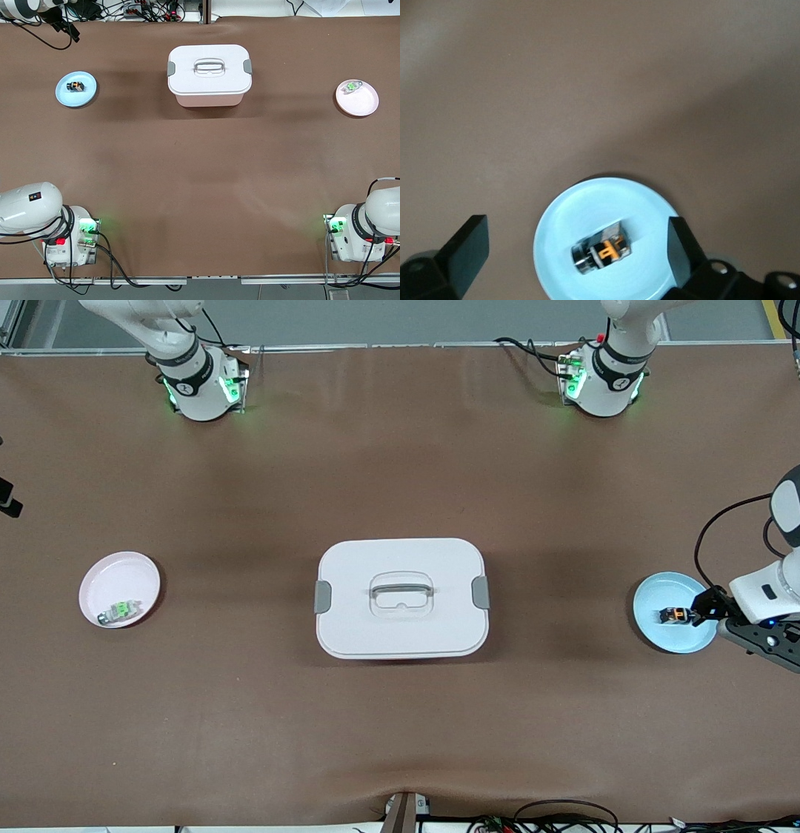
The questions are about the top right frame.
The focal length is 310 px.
Prompt: How far apart are the fingertips and the orange switch located at (601, 250)?
Response: 20.1 centimeters.

Prompt: The light blue plate located at (579, 213): how far in front of the fingers, along the direction the hand points?
Response: 20.5 centimeters.

